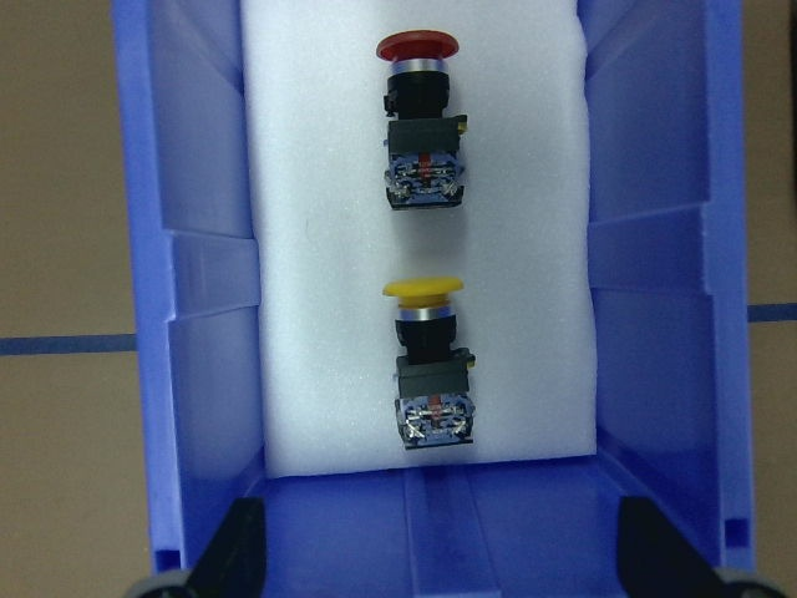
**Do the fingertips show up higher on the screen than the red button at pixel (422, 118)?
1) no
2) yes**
1) no

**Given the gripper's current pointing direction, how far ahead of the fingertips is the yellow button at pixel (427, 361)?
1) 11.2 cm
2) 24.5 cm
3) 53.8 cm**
1) 11.2 cm

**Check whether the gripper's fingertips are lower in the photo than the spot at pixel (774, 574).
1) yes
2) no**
2) no

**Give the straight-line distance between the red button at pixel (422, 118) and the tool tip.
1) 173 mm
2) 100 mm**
1) 173 mm

